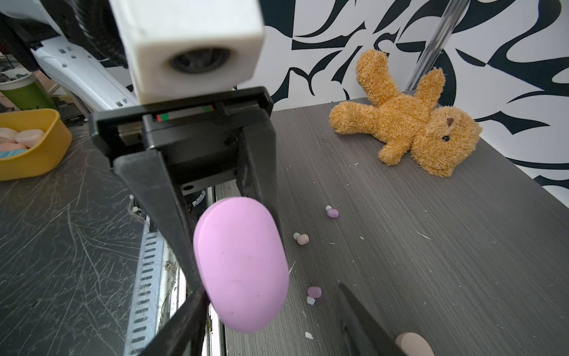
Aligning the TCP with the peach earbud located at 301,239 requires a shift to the right.
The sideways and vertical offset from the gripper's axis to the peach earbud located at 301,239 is 6 cm to the right and 16 cm down.
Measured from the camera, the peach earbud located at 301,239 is 35 cm away.
